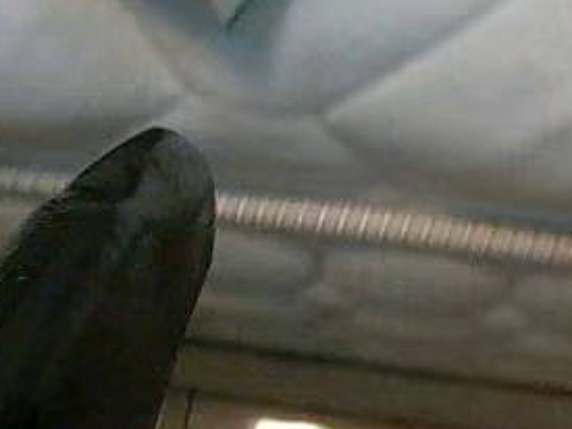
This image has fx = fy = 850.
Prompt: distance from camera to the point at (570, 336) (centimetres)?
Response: That's 34.1 cm.

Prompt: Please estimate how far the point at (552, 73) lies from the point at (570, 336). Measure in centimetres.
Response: Roughly 16.4 cm in a straight line.

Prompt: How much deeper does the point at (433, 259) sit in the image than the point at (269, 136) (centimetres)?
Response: 4.4 cm more distance.

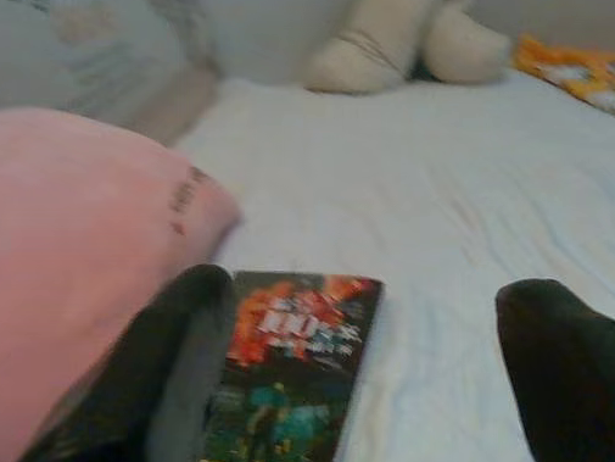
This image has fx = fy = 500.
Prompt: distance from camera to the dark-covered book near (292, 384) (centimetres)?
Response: That's 34.0 cm.

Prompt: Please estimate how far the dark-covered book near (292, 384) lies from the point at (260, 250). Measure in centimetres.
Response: Roughly 20.8 cm in a straight line.

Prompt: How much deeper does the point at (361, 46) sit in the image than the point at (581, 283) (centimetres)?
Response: 70.5 cm more distance.

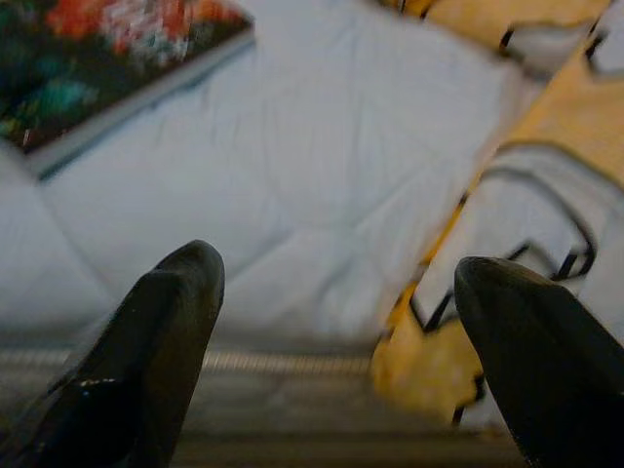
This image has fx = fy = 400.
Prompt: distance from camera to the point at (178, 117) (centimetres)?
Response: That's 27.2 cm.

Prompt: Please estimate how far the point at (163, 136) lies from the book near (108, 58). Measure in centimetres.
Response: Roughly 7.2 cm in a straight line.

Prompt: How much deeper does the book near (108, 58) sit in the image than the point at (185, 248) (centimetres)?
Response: 17.5 cm more distance.

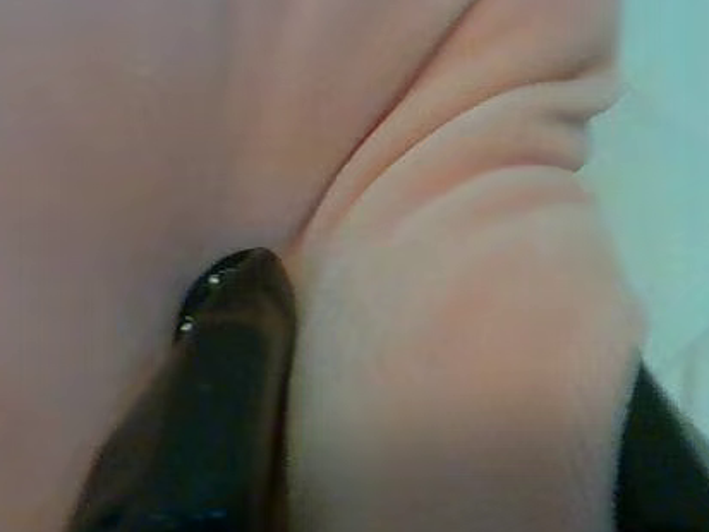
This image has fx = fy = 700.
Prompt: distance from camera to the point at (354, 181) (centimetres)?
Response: That's 9.6 cm.

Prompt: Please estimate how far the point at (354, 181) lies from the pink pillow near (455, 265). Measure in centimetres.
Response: Roughly 2.3 cm in a straight line.

